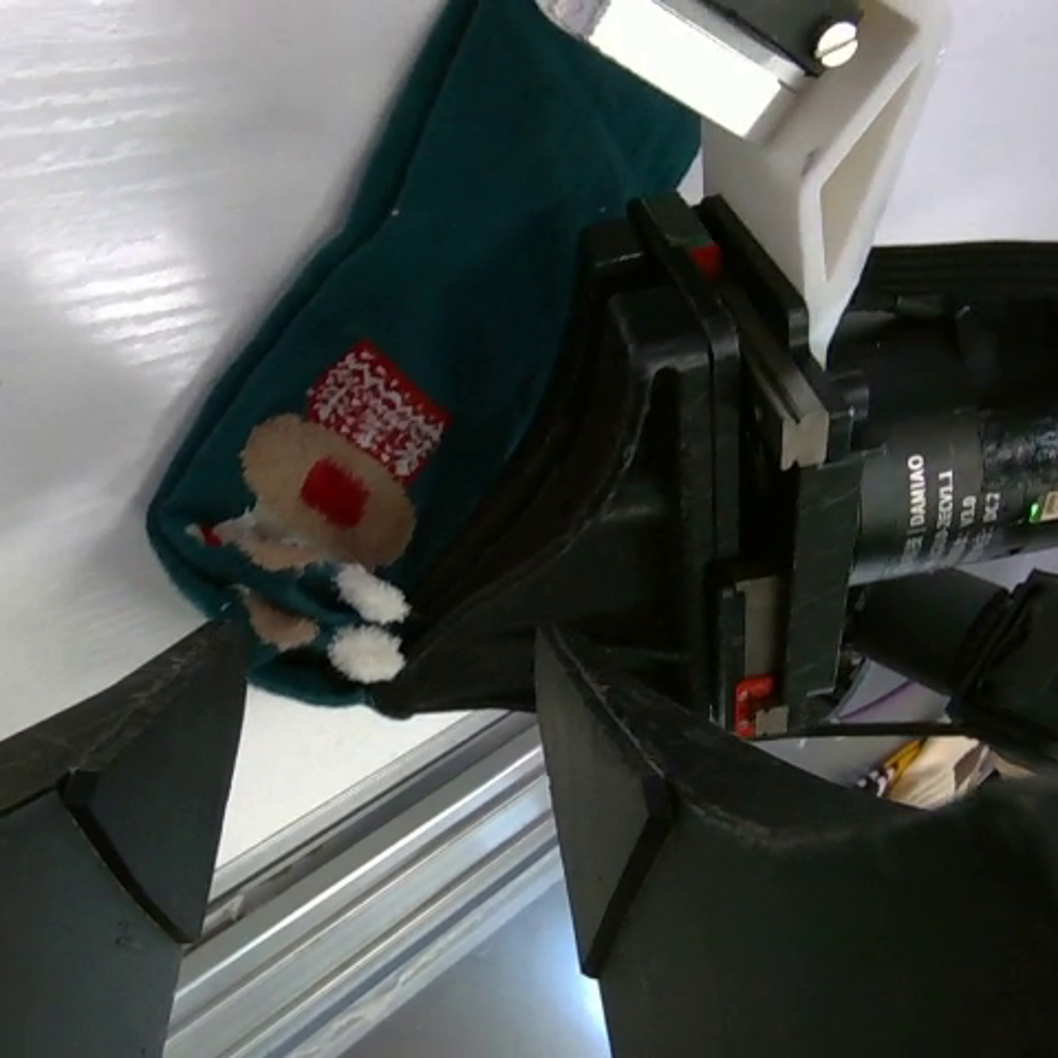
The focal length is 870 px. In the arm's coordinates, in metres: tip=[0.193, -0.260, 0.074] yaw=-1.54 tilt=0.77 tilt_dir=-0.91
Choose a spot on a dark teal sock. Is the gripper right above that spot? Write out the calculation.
Dark teal sock: pixel (375, 408)
Where the gripper would land: (233, 523)
Gap right in the picture ~ 0.040 m
Gap up in the picture ~ 0.019 m
Picture right, in the arm's axes = (cos(yaw), sin(yaw)) = (cos(-1.54), sin(-1.54)) = (0.031, -1.000)
Picture up, in the arm's axes = (-sin(yaw), cos(yaw)) = (1.000, 0.031)
Move = gap right * picture right + gap up * picture up = 0.040 * (0.031, -1.000) + 0.019 * (1.000, 0.031) = (0.020, -0.039) m
Target = tip + move = (0.193, -0.260) + (0.020, -0.039) = (0.213, -0.299) m
Length of the move = sqrt(0.020**2 + (-0.039)**2) = 0.044 m
Lined up (within 0.02 m)? 0.044 >= 0.02, so no
